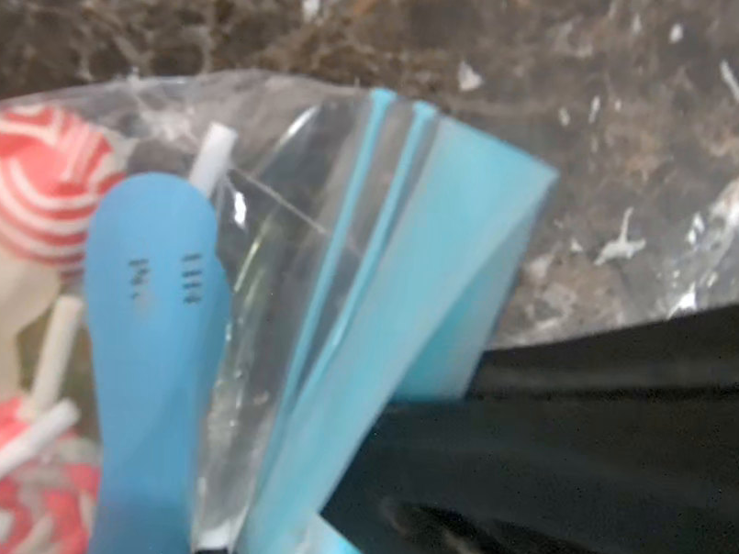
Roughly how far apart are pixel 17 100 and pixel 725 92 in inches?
5.76

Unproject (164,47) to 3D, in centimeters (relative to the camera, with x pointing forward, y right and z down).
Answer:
(8.7, -3.1, -3.2)

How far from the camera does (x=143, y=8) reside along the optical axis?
0.08 m

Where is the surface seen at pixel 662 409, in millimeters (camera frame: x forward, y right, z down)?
(72, 28, 12)

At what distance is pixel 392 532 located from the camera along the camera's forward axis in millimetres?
91

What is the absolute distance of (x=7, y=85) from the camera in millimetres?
76

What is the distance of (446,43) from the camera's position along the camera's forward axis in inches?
4.45

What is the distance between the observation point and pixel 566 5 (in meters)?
0.12

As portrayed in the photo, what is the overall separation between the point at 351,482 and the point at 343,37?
0.07 metres

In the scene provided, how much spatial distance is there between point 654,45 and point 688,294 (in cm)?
5.6

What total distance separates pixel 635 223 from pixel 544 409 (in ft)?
0.28

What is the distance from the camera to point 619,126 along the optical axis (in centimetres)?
14.0

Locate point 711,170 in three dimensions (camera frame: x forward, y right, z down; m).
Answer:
(0.158, 0.073, -0.023)

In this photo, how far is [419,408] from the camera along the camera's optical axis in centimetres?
8.5

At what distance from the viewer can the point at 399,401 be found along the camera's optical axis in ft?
0.29

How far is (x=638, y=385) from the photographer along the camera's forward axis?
0.254ft
